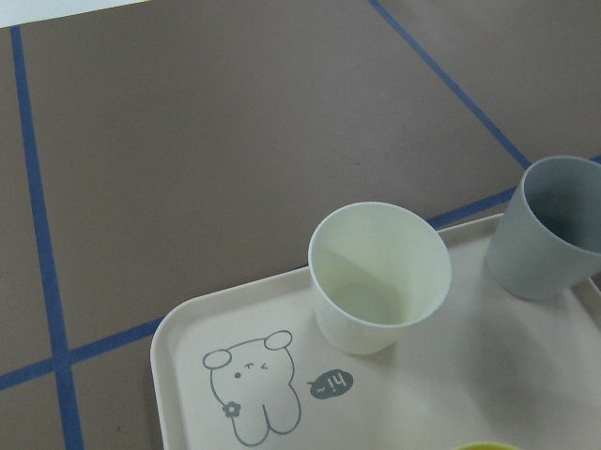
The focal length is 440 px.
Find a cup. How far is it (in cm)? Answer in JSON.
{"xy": [543, 250], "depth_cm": 25.7}
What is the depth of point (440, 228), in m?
0.35
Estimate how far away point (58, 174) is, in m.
0.36
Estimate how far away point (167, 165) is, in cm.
37.3
